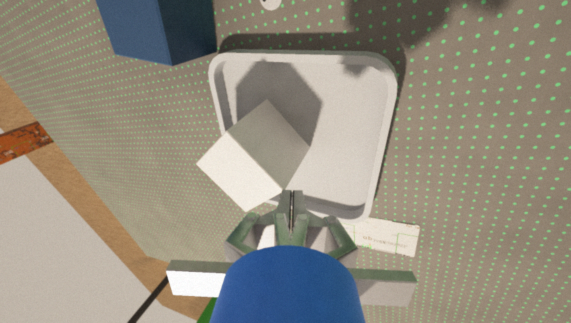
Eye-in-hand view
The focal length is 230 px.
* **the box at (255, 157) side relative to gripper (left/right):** Left.
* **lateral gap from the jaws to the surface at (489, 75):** Right 131 millimetres.
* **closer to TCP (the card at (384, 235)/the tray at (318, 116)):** The tray.
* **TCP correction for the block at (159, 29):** Left 95 millimetres and up 104 millimetres.
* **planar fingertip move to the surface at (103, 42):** Left 226 millimetres and up 99 millimetres.
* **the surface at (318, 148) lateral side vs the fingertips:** Right.
